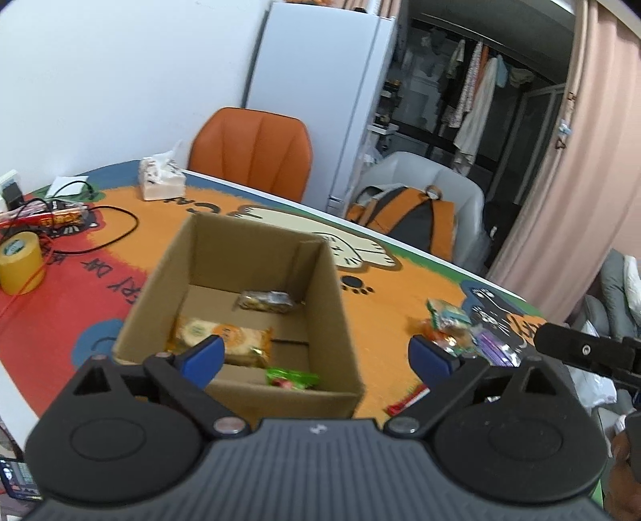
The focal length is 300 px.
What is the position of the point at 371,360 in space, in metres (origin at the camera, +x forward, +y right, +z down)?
(0.330, 0.063, 0.107)

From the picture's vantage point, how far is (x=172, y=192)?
0.543 meters

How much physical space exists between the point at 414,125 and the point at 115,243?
3295mm

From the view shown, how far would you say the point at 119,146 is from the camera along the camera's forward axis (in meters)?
0.683

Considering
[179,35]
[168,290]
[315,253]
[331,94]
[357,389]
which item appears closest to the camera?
[357,389]

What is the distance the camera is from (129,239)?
0.400 m

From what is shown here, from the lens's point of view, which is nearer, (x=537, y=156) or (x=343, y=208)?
(x=343, y=208)

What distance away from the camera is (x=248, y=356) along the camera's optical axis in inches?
10.23

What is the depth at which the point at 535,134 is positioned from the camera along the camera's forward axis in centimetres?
201.6

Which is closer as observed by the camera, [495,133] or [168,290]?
[168,290]

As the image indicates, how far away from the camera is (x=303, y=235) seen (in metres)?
0.330

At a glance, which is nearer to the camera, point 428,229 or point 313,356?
point 313,356

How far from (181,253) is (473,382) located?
0.272 m

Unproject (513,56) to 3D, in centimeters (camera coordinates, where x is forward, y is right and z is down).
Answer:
(183.7, 187.6, -201.7)

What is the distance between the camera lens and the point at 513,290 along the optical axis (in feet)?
5.218

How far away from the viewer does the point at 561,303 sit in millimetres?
1534

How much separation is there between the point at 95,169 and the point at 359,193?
2.798 ft

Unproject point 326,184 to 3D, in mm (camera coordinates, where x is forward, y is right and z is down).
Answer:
(1244, 40, -351)

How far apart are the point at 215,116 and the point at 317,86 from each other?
426mm

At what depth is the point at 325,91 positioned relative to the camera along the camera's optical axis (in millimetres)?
1060

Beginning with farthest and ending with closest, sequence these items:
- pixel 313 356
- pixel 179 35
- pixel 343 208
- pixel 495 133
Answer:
pixel 495 133
pixel 343 208
pixel 179 35
pixel 313 356

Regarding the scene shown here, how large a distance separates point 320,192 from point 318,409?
3.845 ft

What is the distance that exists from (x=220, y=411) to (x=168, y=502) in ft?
0.099
